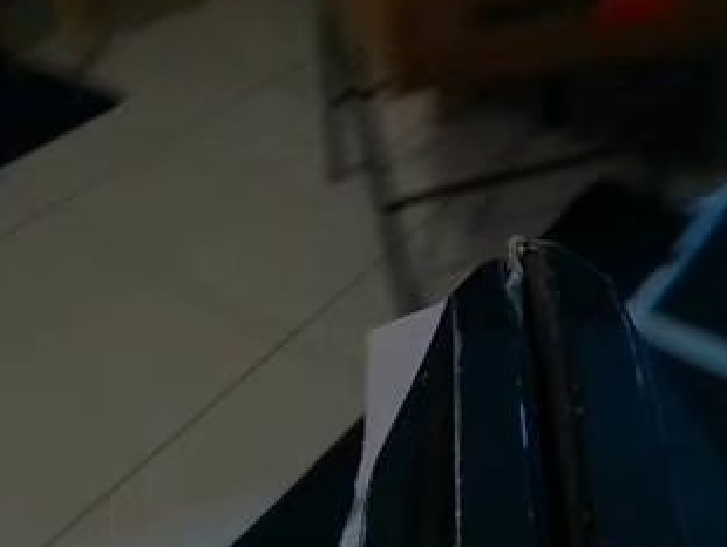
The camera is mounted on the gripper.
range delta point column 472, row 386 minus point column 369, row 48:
-87.0 cm
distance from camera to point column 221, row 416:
116.9 cm
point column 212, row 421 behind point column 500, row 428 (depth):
108.7 cm
